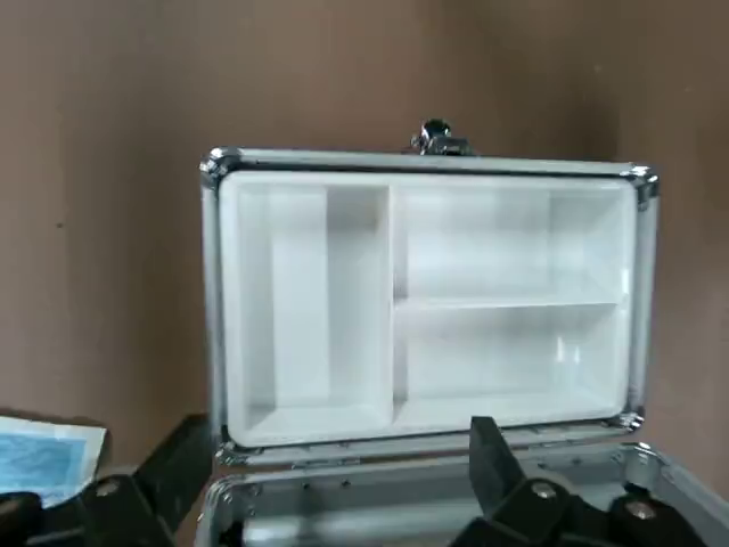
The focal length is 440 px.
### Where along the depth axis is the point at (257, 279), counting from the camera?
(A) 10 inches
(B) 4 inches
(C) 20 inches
A

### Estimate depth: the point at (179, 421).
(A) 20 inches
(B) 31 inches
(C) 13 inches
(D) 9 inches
C

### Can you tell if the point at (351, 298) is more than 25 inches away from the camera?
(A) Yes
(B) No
B

